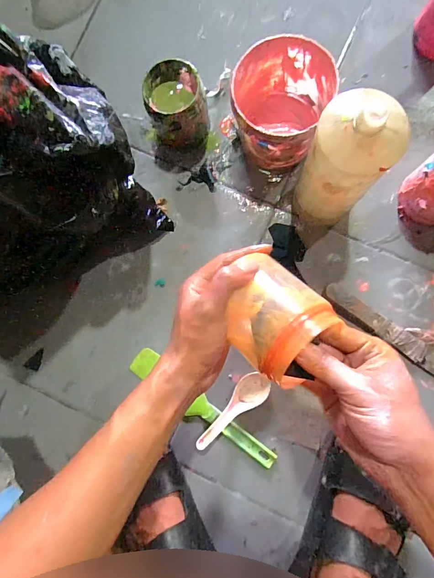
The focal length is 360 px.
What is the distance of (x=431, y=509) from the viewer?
0.857 feet

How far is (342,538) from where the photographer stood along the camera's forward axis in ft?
1.440

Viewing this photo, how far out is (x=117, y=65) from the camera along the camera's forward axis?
58.2cm

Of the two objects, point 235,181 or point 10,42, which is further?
point 235,181

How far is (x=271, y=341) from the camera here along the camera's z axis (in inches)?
10.97

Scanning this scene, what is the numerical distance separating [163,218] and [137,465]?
35.7 centimetres

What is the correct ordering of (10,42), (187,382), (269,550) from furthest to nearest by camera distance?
(269,550) → (10,42) → (187,382)

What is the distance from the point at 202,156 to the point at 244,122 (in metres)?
0.136

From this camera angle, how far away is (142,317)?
557 millimetres

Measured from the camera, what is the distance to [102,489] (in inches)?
10.71

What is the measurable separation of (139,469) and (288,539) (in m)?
0.344

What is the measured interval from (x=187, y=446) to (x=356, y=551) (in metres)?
0.242

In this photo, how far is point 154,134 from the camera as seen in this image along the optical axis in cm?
56.6

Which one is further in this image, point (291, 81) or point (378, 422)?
point (291, 81)

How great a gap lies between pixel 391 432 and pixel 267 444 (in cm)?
28.9

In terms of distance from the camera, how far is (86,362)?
21.70 inches

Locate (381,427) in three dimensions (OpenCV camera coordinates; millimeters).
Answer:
(116, 98, 256)

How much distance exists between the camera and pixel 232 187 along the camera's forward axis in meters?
0.560

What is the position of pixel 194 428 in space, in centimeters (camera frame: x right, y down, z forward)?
(-3.3, 20.3, 52.5)

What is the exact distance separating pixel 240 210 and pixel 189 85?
0.610 ft

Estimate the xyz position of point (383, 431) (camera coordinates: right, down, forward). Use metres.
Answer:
(0.118, 0.100, 0.256)

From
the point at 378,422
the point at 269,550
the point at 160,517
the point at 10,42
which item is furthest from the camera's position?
the point at 269,550
